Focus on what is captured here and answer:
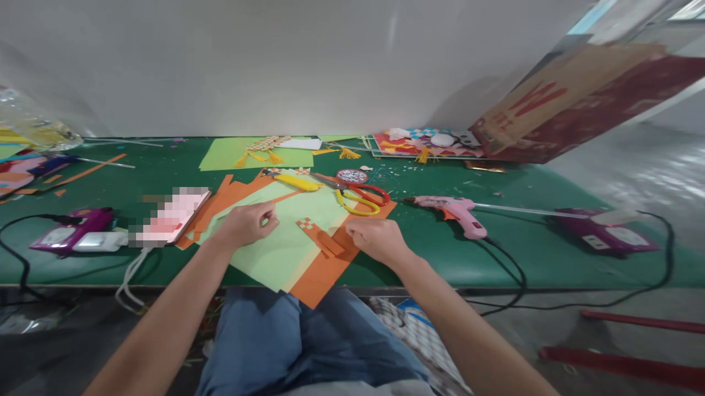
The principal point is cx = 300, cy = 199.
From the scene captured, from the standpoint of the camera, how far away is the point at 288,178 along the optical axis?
424 millimetres

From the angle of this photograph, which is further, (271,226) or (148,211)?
(148,211)

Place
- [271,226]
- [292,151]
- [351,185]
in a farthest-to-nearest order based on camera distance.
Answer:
[292,151]
[351,185]
[271,226]

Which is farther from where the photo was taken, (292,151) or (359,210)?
(292,151)

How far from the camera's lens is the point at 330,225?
331 mm

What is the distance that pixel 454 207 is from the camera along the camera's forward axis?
0.333 m

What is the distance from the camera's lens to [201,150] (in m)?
0.539

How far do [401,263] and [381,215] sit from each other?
130 millimetres

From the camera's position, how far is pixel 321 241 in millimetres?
303

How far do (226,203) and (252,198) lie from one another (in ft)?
0.182

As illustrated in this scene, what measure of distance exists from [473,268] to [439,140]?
0.437 metres

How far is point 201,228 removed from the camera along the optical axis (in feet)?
1.093

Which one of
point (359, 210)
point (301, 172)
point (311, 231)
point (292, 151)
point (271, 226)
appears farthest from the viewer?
point (292, 151)

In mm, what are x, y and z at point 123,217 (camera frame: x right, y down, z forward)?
(-357, 47, 358)

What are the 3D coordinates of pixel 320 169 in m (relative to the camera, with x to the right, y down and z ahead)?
(0.051, -0.105, 0.460)

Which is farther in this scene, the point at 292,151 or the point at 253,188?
the point at 292,151

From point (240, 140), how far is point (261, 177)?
25.4 centimetres

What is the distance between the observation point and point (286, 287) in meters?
0.254

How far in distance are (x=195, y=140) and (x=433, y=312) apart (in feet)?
2.520

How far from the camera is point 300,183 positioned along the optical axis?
0.406 meters

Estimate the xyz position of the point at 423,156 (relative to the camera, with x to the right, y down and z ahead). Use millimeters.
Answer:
(330, -158, 479)

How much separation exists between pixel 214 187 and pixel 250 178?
0.287 feet

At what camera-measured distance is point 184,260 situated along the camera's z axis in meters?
0.294
